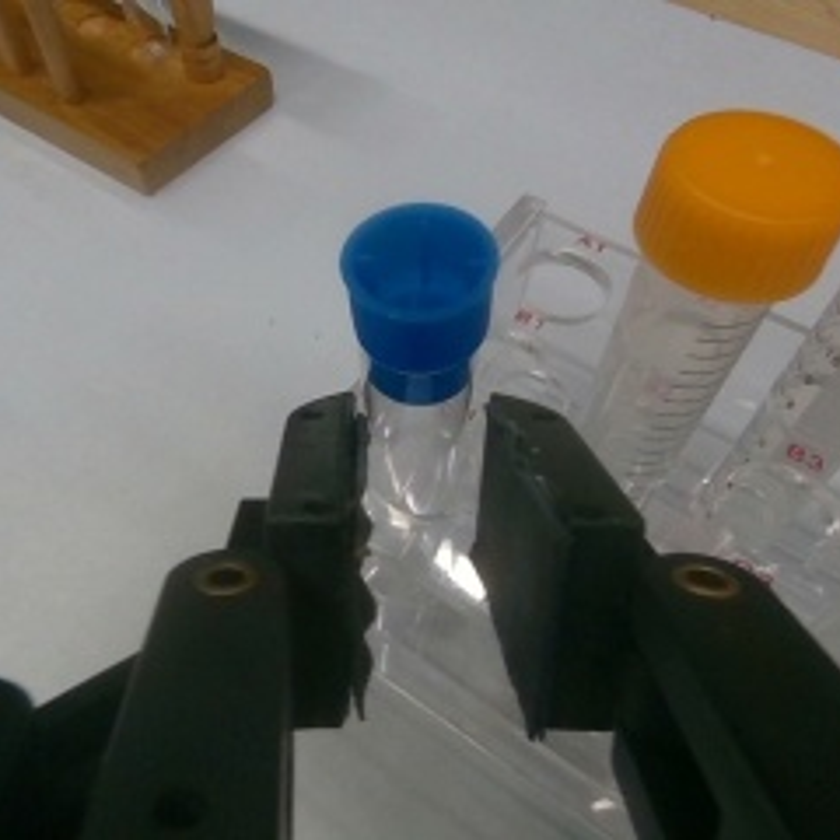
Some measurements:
If the blue cap at (x=421, y=257) stays put, which way does the orange-capped tube go to reach it, right or left?
[a] right
[b] left

[b] left

Does the blue cap at (x=421, y=257) have a width above 3 cm?
[a] No
[b] Yes

[a] No

